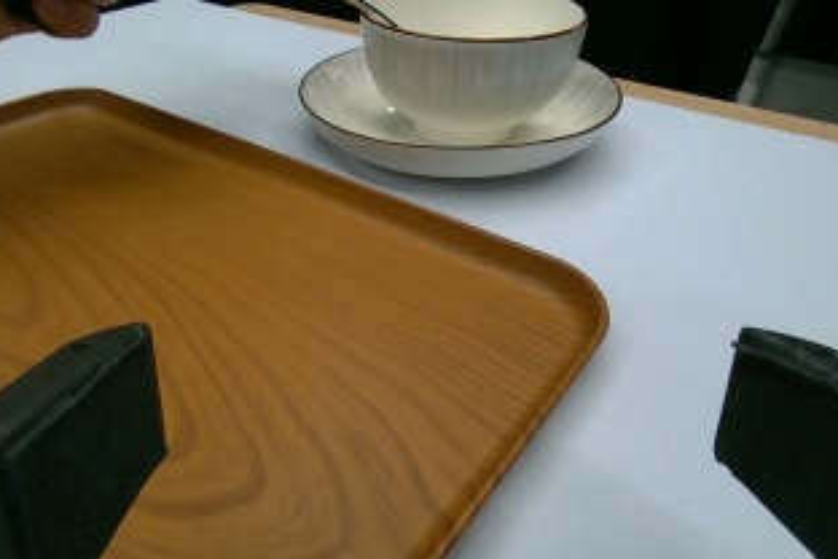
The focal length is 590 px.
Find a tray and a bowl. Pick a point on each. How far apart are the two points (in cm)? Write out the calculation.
Tray: pixel (377, 339), depth: about 25.9 cm
Bowl: pixel (471, 63), depth: about 32.9 cm
Gap in the image plane: about 16.3 cm
Depth gap = 32.9 - 25.9 = 7.0 cm
Total distance = sqrt(gap in the image plane^2 + depth gap^2) = sqrt(16.3^2 + 7.0^2) = 17.7 cm
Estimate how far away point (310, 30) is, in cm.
56.7
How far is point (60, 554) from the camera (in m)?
0.066
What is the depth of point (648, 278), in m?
0.296
